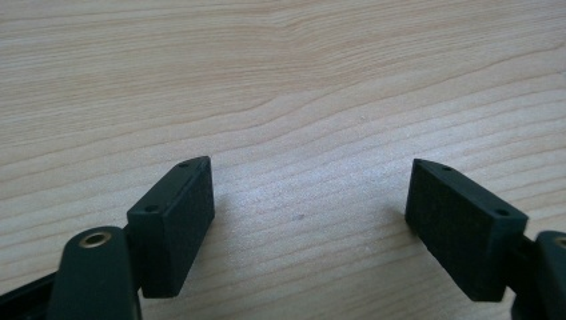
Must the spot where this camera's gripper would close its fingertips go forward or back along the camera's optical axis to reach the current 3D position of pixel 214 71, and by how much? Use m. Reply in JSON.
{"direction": "forward", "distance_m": 0.032}

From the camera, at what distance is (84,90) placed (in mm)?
139

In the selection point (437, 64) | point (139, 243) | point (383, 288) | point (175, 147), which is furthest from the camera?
point (437, 64)

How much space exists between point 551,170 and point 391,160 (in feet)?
0.215

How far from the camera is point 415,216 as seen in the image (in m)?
0.094

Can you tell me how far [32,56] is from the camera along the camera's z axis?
0.149 metres

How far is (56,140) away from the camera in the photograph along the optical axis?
0.127 metres

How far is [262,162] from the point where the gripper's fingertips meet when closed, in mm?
22

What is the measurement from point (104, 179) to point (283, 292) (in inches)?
3.38

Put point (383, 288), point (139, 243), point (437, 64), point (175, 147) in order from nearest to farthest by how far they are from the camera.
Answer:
1. point (139, 243)
2. point (383, 288)
3. point (175, 147)
4. point (437, 64)

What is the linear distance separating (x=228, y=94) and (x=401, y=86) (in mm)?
84

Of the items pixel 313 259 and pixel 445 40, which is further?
pixel 445 40

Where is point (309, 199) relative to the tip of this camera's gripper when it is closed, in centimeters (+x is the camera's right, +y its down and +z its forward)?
(0.1, 0.8, 0.4)

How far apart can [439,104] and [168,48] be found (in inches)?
5.48

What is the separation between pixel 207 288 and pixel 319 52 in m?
0.122

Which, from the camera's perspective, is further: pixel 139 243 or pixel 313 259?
pixel 313 259

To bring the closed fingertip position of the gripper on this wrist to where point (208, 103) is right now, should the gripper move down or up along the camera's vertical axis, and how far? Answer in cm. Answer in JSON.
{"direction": "up", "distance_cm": 3.4}

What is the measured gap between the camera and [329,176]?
122 mm

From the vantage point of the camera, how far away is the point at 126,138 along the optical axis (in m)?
0.128

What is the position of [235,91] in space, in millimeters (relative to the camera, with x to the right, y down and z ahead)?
(-23, -33, 140)

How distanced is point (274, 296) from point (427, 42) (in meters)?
0.148

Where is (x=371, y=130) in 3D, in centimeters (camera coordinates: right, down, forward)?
(4.0, -1.4, 13.1)

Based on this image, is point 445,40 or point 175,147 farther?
point 445,40

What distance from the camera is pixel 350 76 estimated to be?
0.144m

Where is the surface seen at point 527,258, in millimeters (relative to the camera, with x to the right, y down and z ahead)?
(51, 21, 60)

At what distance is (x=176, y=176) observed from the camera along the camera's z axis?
0.079 m

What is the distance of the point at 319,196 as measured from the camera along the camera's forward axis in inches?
4.66
